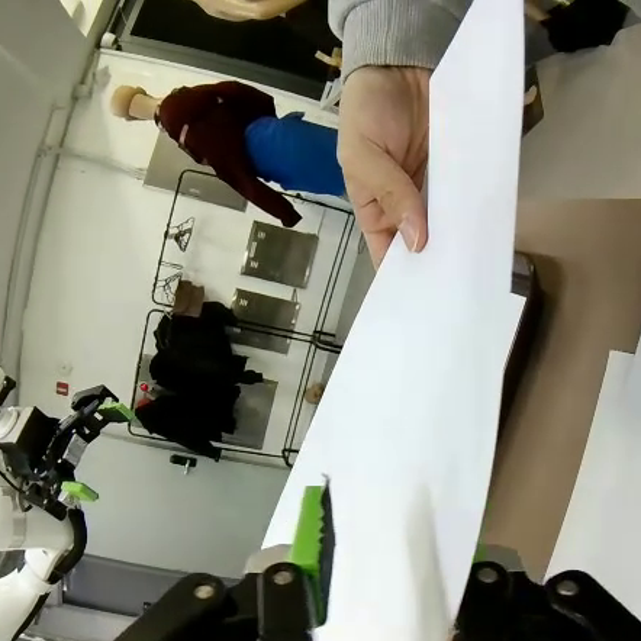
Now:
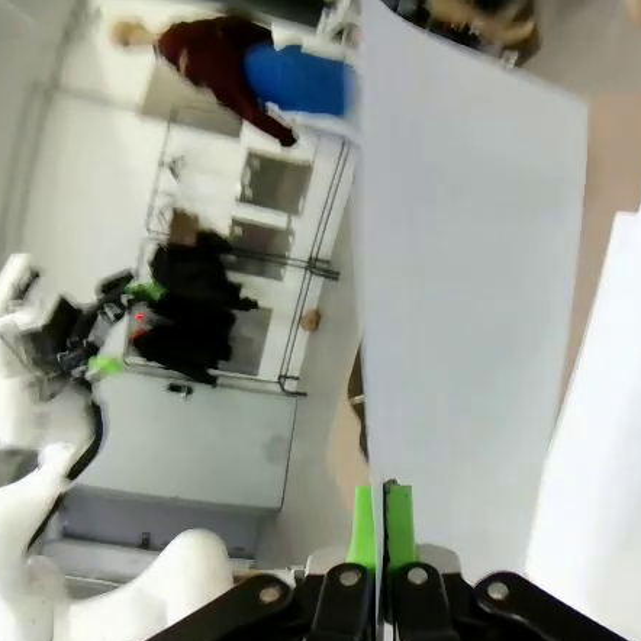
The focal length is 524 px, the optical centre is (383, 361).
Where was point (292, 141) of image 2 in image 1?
[294, 218]
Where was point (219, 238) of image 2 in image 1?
[225, 310]
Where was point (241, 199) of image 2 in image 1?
[247, 271]
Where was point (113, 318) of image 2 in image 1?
[88, 436]
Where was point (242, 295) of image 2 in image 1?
[247, 367]
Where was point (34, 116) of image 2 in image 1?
[40, 180]
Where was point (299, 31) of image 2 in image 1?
[304, 101]
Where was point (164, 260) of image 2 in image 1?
[169, 331]
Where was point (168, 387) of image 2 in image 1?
[171, 459]
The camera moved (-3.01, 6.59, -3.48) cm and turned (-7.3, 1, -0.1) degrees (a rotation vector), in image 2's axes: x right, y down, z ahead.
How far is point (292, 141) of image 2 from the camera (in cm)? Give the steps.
Match in image 1: (294, 218)
Lens distortion: too large to triangulate
Estimated depth ≈ 203.1 cm
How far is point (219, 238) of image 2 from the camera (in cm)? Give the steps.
Match in image 1: (225, 310)
Lens distortion: too large to triangulate
Estimated depth ≈ 382.8 cm
